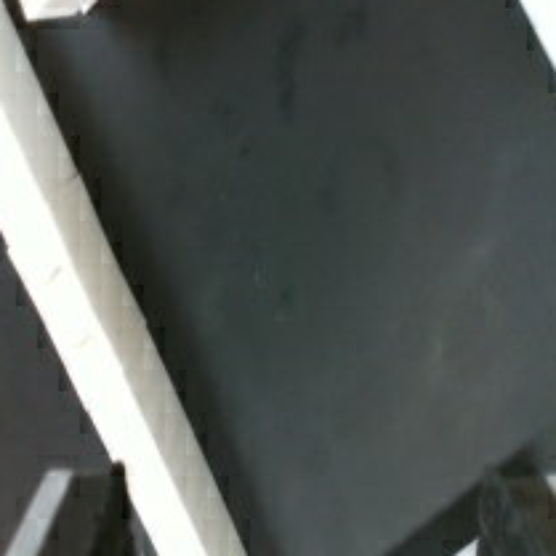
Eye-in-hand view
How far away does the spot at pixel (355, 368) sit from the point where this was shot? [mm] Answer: 212 millimetres.
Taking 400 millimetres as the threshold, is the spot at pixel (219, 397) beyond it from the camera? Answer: No.
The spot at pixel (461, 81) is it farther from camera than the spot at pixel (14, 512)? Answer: No.
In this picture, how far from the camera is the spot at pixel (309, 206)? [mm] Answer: 196 millimetres.
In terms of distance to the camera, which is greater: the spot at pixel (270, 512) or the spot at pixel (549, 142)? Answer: The spot at pixel (270, 512).
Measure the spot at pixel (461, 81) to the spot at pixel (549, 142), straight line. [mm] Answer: 43 millimetres.
